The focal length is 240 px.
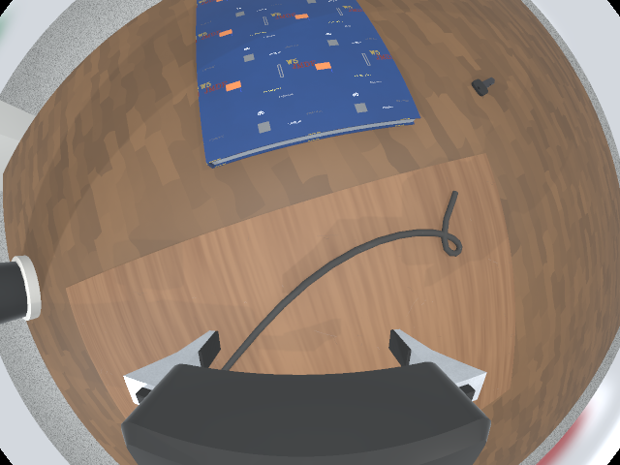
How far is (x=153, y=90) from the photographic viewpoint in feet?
0.521

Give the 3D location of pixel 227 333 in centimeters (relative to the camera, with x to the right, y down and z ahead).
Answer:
(-6.2, 7.6, 15.7)

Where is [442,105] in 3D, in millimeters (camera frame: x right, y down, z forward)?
(119, -115, 167)

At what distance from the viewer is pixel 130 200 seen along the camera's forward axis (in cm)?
15.8

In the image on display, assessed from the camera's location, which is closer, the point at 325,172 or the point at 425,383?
the point at 425,383

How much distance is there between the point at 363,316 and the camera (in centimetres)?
16.1

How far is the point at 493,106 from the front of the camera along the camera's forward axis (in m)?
0.169

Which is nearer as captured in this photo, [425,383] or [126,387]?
[425,383]

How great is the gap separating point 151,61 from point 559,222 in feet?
1.641

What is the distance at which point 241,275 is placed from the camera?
158 mm

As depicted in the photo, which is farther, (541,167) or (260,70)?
(541,167)

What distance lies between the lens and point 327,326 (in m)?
0.160

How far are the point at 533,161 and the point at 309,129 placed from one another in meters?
0.253

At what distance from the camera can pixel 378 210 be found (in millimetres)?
162

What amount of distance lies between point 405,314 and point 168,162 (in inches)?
8.70

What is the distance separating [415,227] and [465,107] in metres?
0.136

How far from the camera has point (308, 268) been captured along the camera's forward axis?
0.524 feet
